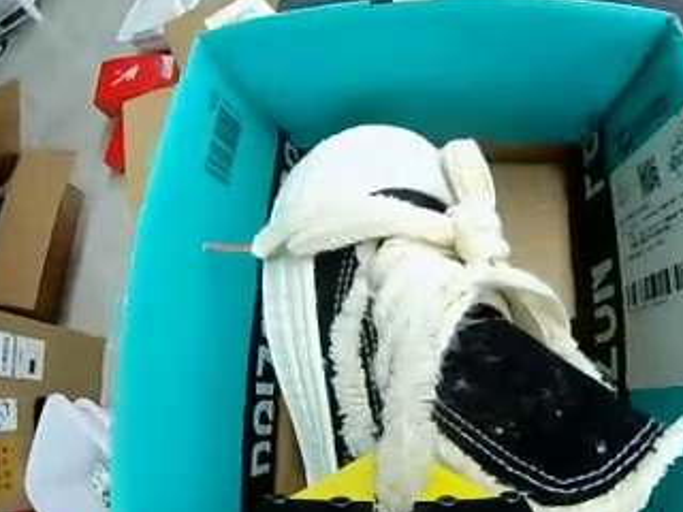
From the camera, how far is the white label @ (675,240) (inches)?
Close to 5.7 inches.

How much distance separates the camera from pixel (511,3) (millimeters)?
Approximately 156 millimeters.

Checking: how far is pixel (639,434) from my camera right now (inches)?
Depth: 3.8 inches.

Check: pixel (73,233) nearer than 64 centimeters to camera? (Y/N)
N.

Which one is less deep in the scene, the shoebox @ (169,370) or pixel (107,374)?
It's the shoebox @ (169,370).

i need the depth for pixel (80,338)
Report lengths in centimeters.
112.0 centimeters or so.

